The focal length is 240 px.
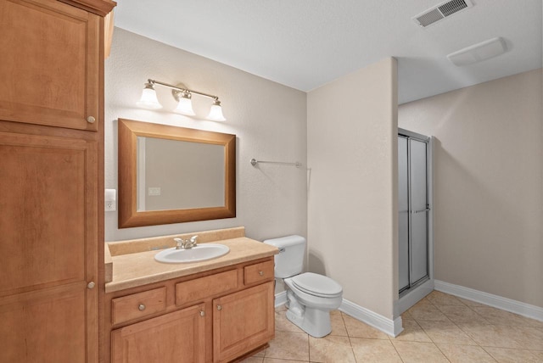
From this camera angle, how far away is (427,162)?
10.0 ft

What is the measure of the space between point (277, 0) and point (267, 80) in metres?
1.09

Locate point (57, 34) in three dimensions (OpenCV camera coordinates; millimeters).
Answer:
(-939, -645, 1062)

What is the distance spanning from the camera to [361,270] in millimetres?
2412

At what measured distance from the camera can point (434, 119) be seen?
309cm

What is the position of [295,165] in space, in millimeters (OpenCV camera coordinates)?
(284, -185, 2848)

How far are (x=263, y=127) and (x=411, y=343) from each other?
2.35 meters

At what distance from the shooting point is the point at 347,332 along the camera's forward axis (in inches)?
85.7

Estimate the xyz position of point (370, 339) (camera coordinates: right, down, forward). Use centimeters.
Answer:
(85, 136, 208)

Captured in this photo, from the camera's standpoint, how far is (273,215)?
8.59 ft

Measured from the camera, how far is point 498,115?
2.63 metres

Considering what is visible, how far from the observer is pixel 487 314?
247cm

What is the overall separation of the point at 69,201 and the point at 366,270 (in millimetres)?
2368

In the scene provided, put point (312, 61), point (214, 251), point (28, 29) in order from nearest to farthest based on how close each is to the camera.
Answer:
point (28, 29), point (214, 251), point (312, 61)

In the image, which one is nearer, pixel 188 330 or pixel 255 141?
pixel 188 330

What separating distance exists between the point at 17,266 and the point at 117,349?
0.63 m

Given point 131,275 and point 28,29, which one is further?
point 131,275

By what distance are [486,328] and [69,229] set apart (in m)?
3.29

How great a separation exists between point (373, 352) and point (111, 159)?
2.47m

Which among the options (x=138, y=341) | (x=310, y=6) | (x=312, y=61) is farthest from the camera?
(x=312, y=61)

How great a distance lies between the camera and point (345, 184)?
2547mm

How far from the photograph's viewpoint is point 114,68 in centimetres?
173

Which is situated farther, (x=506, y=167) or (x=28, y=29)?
(x=506, y=167)
